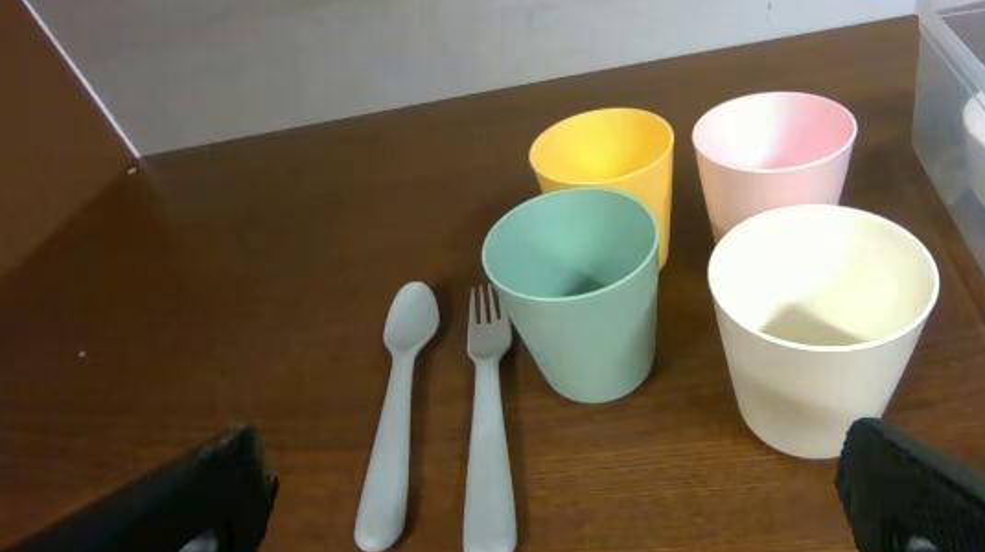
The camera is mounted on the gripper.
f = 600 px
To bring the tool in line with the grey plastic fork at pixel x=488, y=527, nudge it left.
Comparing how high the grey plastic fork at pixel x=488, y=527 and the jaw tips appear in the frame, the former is lower.
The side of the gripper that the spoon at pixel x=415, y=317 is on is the left.
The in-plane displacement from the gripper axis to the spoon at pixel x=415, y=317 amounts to 9 cm left and 12 cm down.
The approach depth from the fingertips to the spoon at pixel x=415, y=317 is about 23 cm.
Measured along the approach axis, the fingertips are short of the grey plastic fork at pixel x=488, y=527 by 10 cm.
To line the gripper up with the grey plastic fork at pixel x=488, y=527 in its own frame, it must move 14 cm down.
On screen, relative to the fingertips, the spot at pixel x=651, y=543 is lower.
